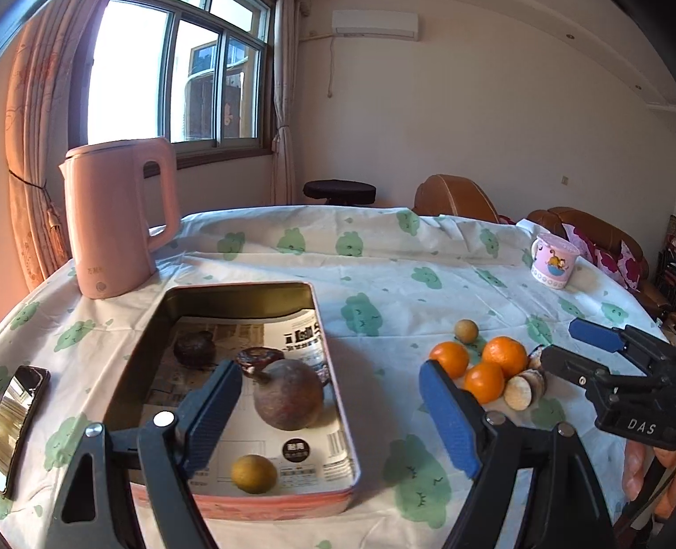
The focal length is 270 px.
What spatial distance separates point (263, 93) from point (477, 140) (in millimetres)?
1935

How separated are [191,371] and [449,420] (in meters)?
0.205

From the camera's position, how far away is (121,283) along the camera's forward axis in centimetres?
28.5

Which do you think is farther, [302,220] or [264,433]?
[302,220]

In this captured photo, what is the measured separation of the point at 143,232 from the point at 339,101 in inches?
95.95

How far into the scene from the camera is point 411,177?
2.356m

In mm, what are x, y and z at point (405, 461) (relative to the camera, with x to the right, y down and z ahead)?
(46, 122, 144)

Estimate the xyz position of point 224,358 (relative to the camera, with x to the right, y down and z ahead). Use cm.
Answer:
(-10.1, 7.3, 21.7)

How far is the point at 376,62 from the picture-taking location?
191.4 cm

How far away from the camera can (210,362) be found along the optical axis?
8.20 inches

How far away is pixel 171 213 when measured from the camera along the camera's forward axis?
1.075ft

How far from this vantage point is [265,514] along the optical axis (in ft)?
0.305

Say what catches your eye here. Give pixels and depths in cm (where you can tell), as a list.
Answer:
- big brown stemmed fruit [288, 401]: 14.4 cm
- oranges [505, 356]: 19.7 cm
- phone [14, 420]
- small yellow fruit [254, 474]: 11.3 cm
- metal tin [337, 414]
- pink kettle [116, 219]: 26.2 cm

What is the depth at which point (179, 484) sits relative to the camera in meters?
0.041

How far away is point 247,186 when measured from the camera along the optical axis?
1904 mm

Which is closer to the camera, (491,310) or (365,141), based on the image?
(491,310)

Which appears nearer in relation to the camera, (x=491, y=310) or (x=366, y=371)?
(x=366, y=371)

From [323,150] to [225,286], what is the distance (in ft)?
8.052
